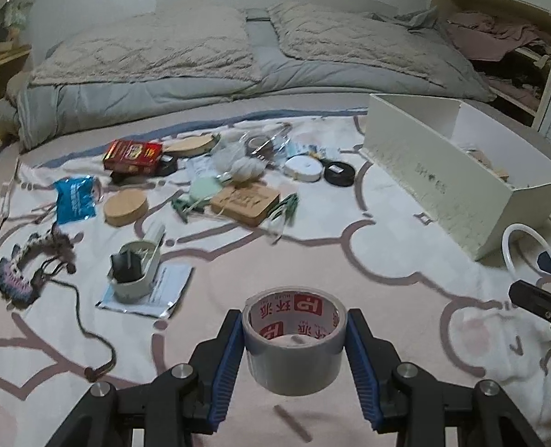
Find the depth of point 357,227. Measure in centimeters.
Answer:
33.7 centimeters or so.
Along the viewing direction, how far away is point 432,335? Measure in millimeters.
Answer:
I'd estimate 222 millimeters.
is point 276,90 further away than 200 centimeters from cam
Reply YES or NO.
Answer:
NO
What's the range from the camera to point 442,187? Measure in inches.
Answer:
Close to 13.2 inches.
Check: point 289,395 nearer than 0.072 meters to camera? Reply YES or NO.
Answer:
NO
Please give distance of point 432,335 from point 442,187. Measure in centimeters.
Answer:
Close to 20.8 centimeters.
